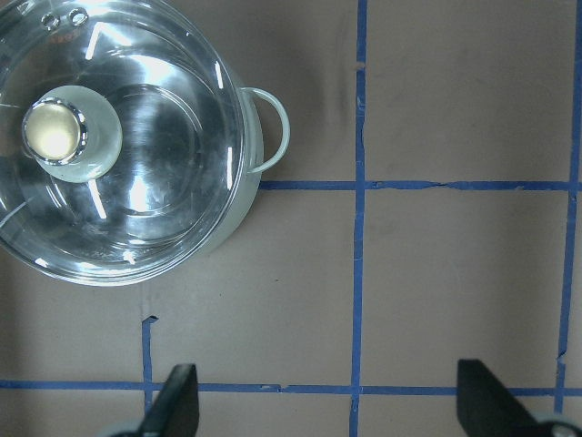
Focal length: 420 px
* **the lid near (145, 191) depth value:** 38.5 cm
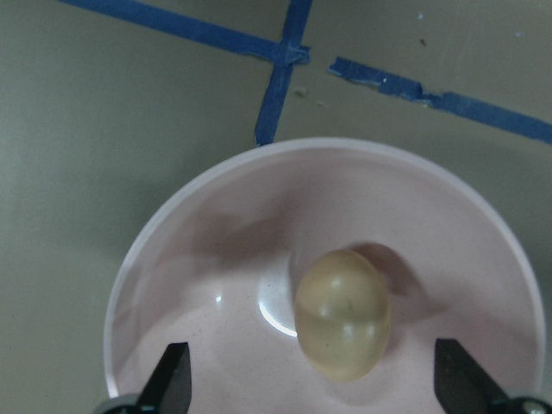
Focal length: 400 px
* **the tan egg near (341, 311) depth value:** 16.3 cm
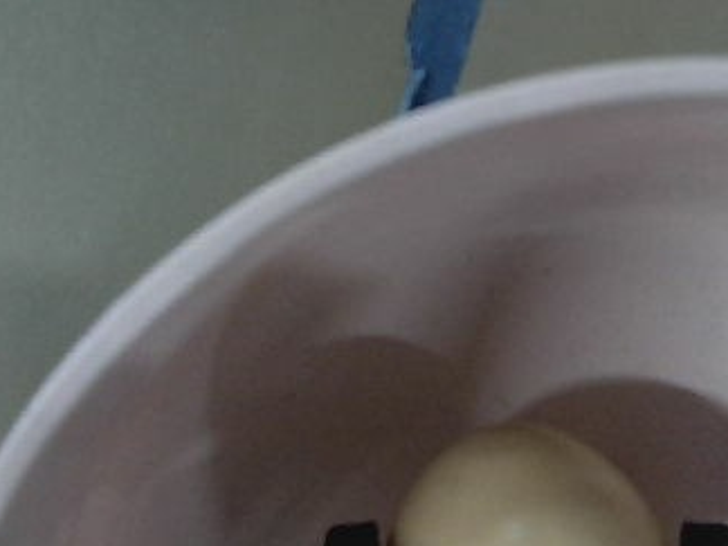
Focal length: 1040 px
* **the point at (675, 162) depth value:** 13.6 cm
